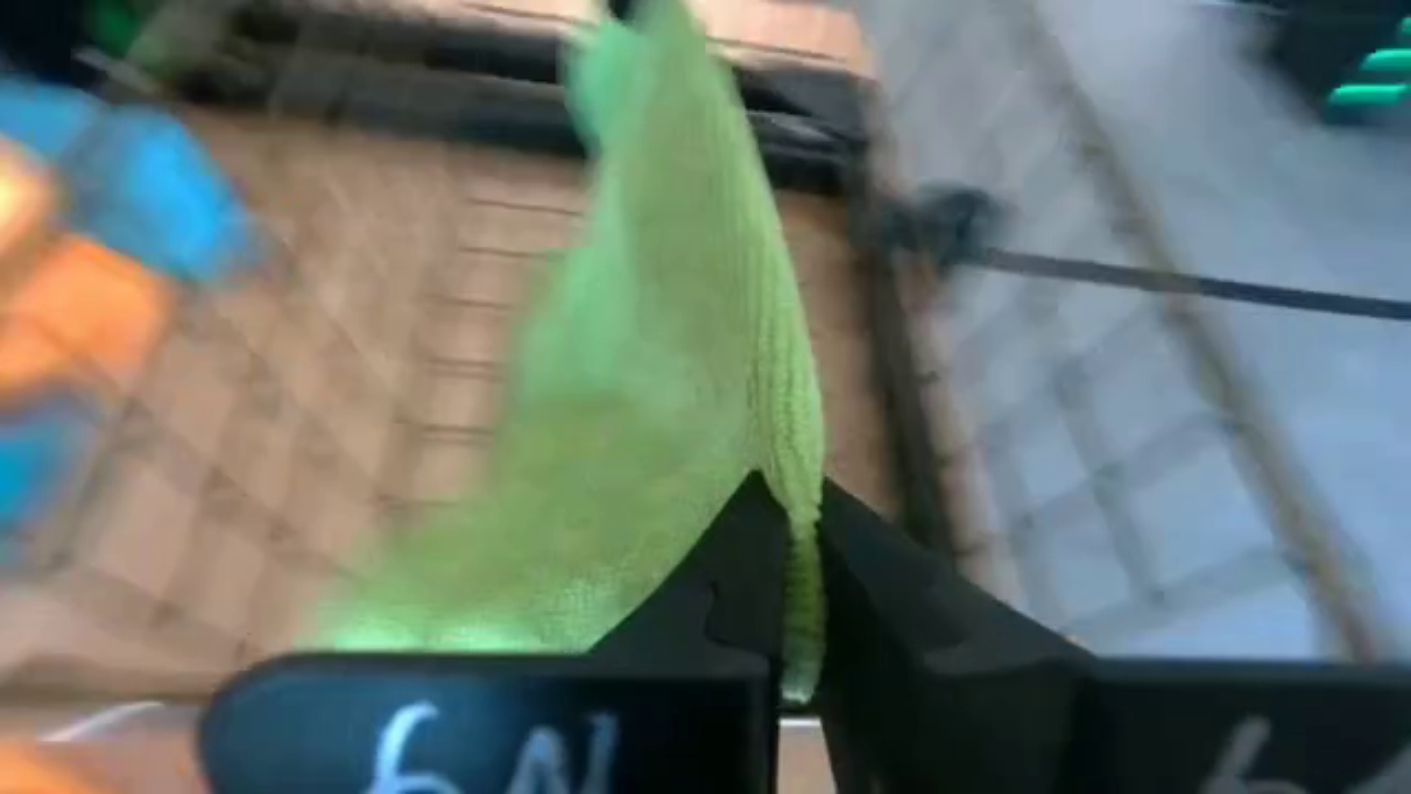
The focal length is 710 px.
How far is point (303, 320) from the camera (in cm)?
25.8
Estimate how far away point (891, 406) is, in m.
0.269
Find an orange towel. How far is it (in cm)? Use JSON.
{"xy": [84, 307], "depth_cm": 23.1}
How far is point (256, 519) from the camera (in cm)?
21.3
